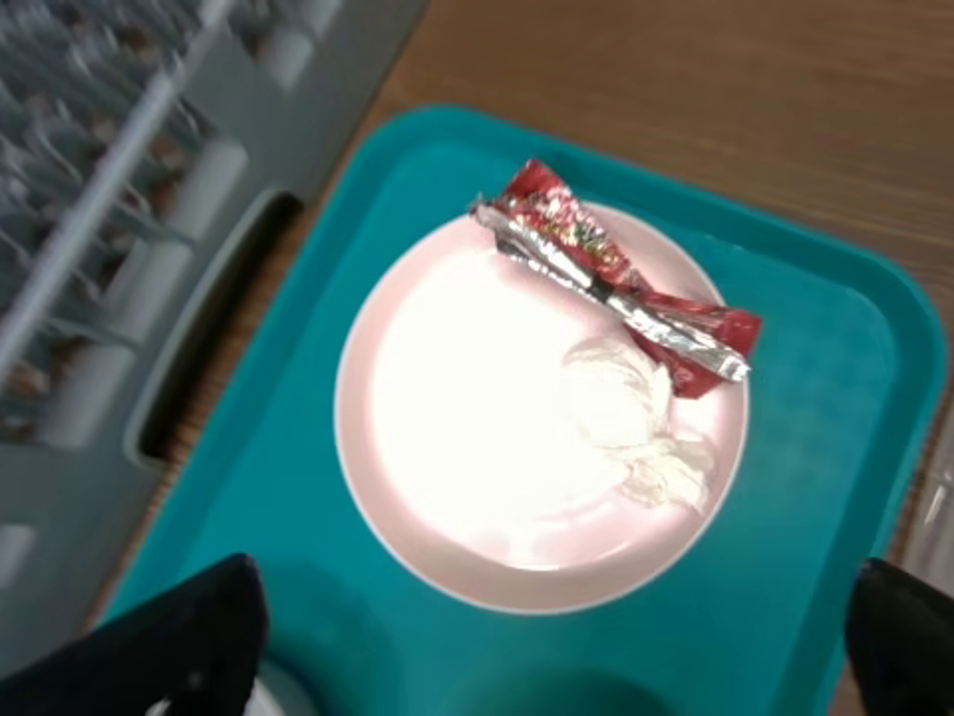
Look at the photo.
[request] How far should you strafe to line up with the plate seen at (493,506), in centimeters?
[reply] 2.8 cm left
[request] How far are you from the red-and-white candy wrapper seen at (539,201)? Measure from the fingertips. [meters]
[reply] approximately 0.219 m
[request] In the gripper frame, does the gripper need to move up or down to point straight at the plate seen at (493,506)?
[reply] down
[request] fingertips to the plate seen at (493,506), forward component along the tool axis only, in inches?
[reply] approximately 6.7 in
